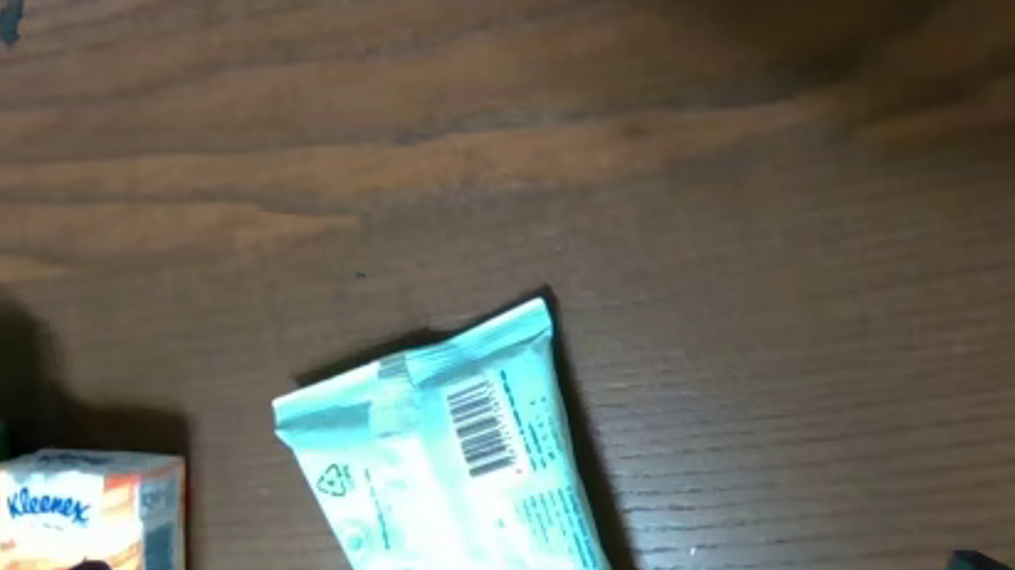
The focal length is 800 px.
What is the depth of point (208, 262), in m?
0.247
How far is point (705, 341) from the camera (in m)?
0.214
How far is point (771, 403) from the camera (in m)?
0.212
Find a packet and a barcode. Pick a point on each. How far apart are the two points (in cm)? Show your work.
Packet: pixel (428, 437), depth ≈ 21.5 cm
Barcode: pixel (470, 403), depth ≈ 21.5 cm
Offset across the image ≈ 1.5 cm
Depth offset = 21.5 - 21.5 = 0.0 cm
Total distance = √(offset across the image² + depth offset²) = √(1.5² + 0.0²) = 1.5 cm
